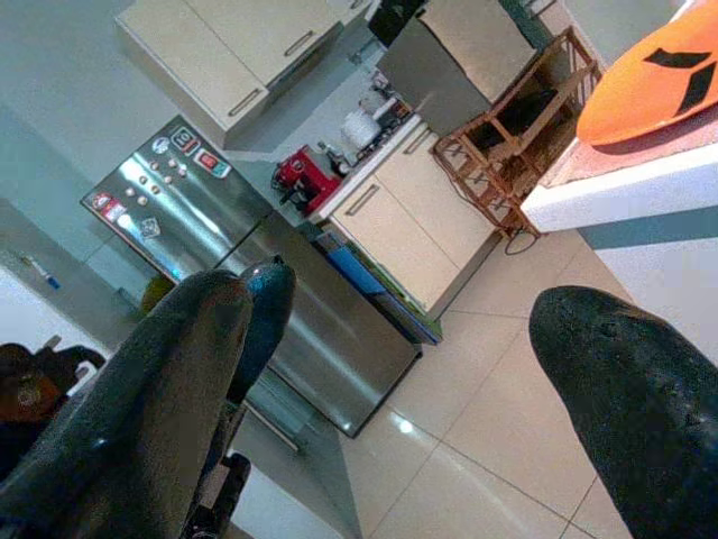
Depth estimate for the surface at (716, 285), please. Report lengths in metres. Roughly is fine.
Somewhere near 0.36 m.
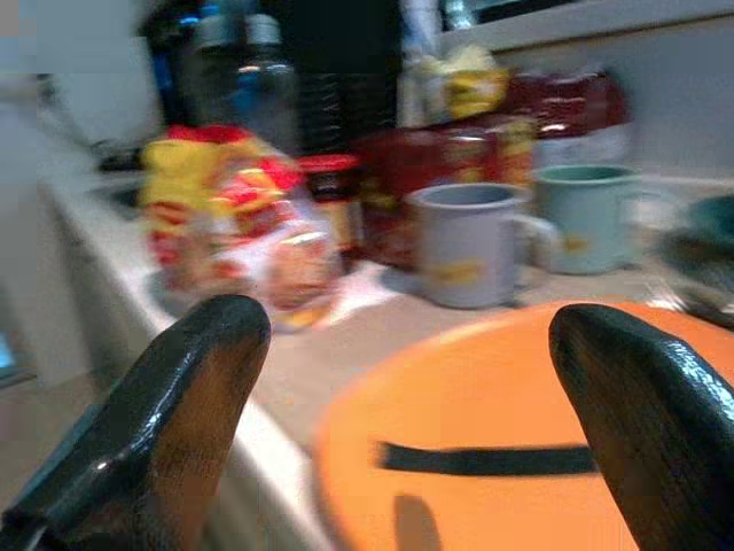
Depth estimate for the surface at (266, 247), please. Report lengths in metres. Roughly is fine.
Somewhere near 0.33 m.
